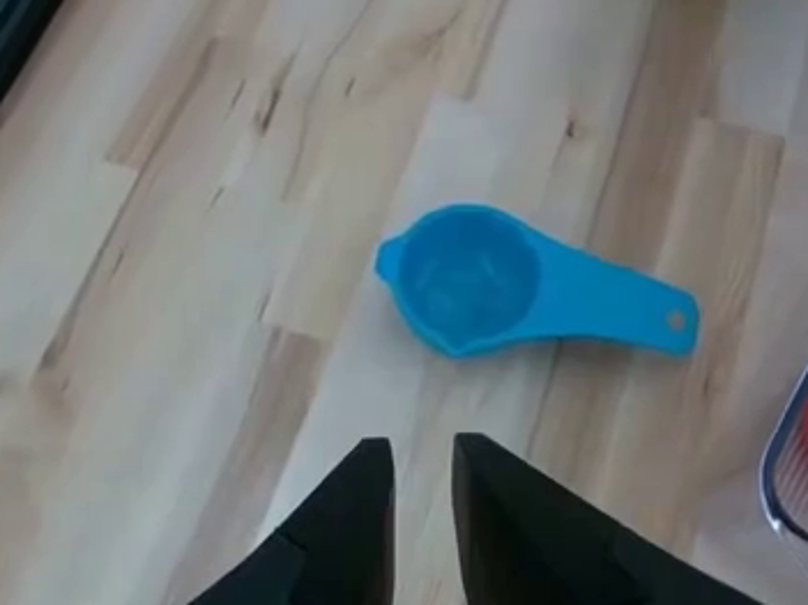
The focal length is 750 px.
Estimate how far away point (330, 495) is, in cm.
8.3
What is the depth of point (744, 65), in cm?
38.6
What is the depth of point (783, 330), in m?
0.339
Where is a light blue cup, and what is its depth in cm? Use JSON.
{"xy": [493, 286], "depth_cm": 33.7}
